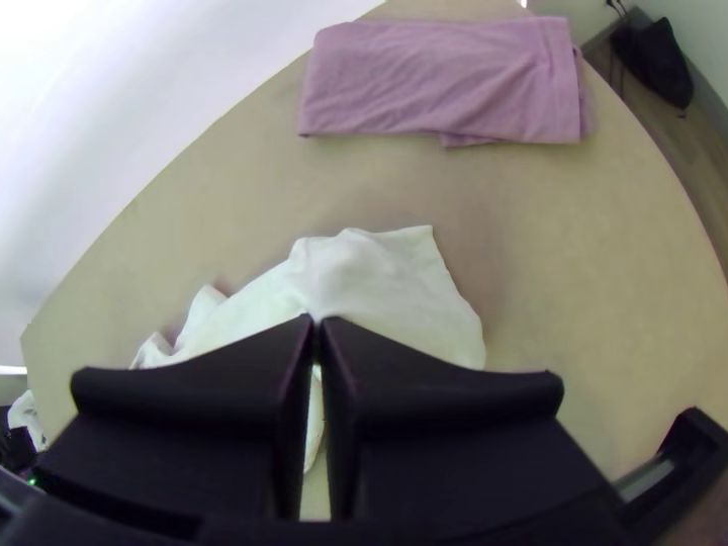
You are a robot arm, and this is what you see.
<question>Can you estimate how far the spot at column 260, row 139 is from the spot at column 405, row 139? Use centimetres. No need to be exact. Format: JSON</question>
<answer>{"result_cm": 18}</answer>
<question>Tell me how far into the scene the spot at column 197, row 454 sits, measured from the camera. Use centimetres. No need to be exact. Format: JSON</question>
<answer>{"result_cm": 3}</answer>
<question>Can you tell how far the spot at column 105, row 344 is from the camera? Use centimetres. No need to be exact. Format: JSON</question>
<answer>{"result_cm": 43}</answer>
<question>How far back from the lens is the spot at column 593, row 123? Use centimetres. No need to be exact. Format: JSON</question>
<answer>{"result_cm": 28}</answer>
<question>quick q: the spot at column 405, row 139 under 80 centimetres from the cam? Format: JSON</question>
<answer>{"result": true}</answer>
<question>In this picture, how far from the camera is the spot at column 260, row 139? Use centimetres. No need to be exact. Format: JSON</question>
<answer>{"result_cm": 38}</answer>
